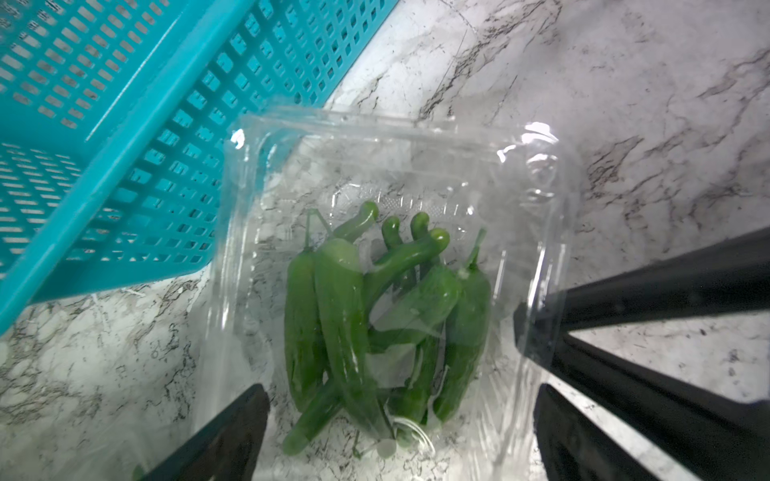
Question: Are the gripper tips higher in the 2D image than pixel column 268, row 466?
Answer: Yes.

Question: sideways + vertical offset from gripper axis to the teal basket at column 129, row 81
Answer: Left by 25.0 cm / up by 10.2 cm.

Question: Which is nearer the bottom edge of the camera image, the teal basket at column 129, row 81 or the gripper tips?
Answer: The gripper tips.

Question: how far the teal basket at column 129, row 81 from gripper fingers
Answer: Approx. 35.6 cm.

